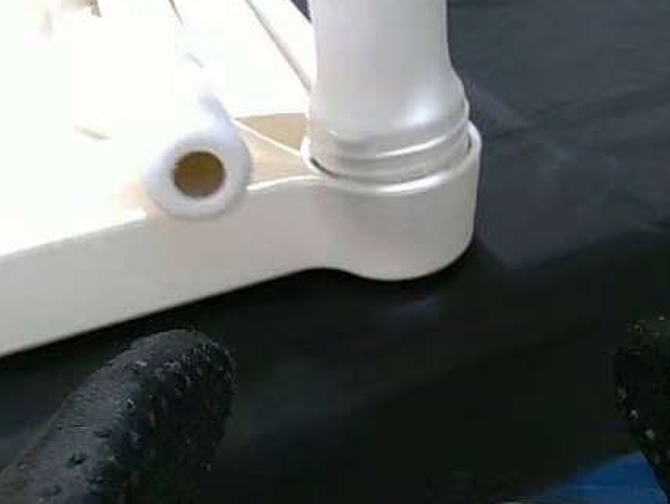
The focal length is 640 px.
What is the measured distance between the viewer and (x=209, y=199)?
0.584 feet

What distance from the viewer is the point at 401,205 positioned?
197 millimetres

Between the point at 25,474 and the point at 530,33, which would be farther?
the point at 530,33

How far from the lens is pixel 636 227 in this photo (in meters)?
0.215

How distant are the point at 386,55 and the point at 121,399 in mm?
134

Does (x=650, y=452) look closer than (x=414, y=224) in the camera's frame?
Yes

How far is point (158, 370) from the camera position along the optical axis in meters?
0.081

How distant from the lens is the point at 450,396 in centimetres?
20.3

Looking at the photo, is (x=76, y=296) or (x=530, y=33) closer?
(x=76, y=296)

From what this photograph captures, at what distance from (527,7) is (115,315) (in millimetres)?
325

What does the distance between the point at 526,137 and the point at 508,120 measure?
0.060ft

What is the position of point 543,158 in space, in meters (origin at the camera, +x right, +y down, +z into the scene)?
(0.084, -0.038, 0.253)

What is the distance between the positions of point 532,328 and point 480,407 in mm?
32

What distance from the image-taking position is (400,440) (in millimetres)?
203

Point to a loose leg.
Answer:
(195, 169)

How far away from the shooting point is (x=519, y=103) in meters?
0.295

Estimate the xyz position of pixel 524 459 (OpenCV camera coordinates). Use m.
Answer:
(0.069, 0.076, 0.223)

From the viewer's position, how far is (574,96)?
0.293 m
